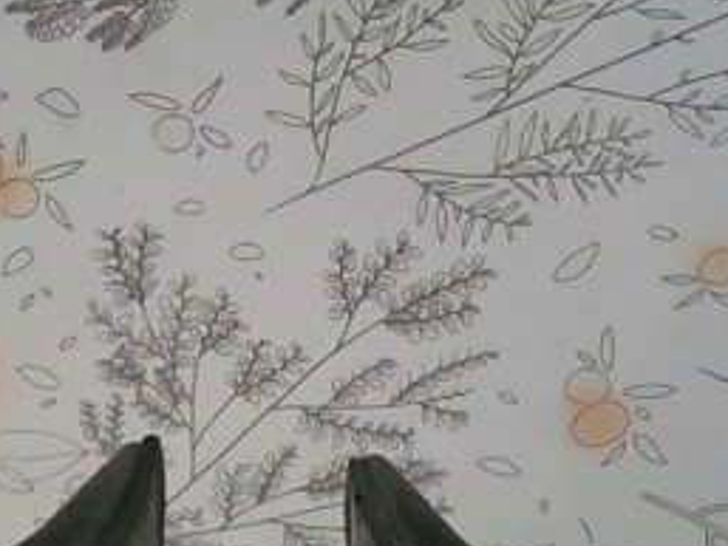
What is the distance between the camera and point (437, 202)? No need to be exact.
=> 233 millimeters.
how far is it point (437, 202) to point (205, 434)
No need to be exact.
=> 75 millimeters.
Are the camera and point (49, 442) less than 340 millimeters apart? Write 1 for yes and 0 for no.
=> 1
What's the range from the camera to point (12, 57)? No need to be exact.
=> 221 millimeters.
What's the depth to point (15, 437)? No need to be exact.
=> 252 millimeters.
